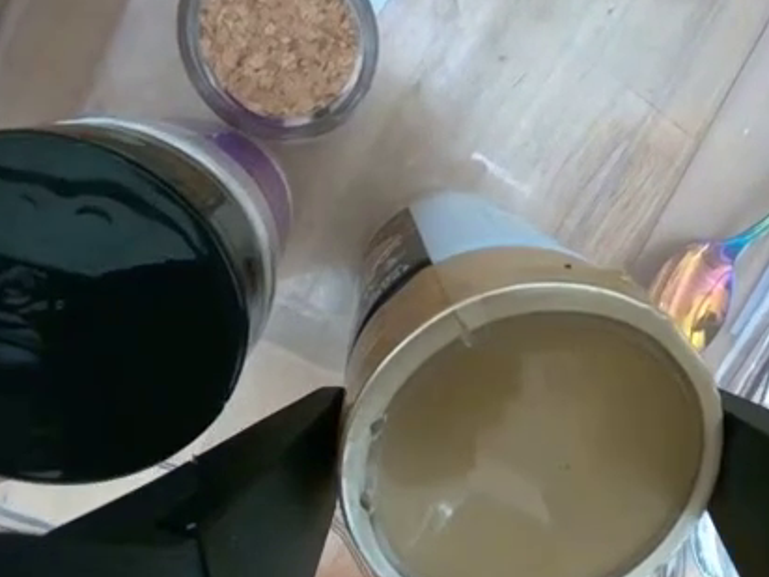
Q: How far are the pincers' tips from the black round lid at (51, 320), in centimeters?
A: 7.2
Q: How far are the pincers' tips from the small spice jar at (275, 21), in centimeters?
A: 8.4
